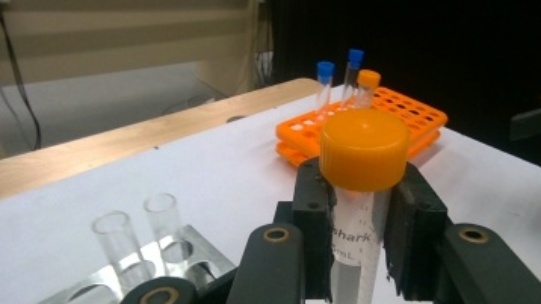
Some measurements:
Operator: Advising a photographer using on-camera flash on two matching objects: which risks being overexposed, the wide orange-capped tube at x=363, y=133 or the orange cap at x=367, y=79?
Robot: the wide orange-capped tube
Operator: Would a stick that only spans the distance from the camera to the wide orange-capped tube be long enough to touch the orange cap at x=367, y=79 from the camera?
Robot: no
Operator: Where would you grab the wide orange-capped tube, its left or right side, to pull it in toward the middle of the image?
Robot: left
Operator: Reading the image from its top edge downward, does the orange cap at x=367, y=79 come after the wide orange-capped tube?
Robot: no
